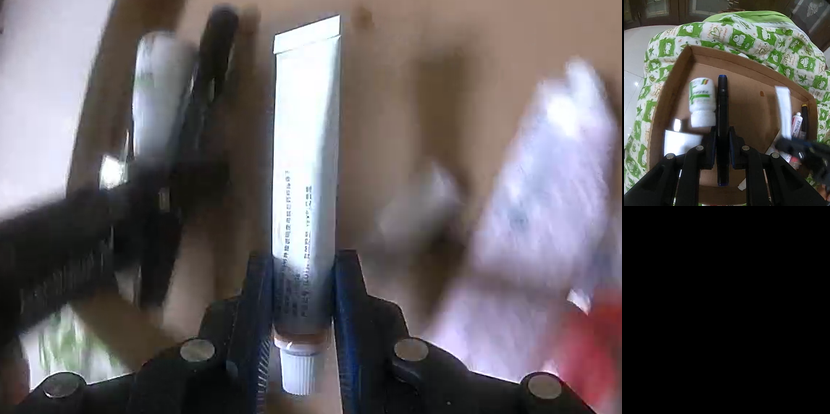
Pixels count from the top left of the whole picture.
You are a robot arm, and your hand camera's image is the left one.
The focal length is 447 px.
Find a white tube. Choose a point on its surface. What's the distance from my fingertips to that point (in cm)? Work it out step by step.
Where the fingertips would meet: at (302, 278), depth: about 12.9 cm
White tube: at (308, 155), depth: about 11.2 cm
Forward = object depth - fingertip depth = 11.2 - 12.9 = -1.7 cm
Right of the fingertips: about 0.1 cm
Down from the fingertips: about -3.7 cm
Straight-line distance = sqrt(forward^2 + right^2 + down^2) = sqrt((-1.7)^2 + 0.1^2 + (-3.7)^2) = 4.1 cm
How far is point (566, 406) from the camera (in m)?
0.058
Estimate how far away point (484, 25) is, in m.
0.143
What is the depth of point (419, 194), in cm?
14.6
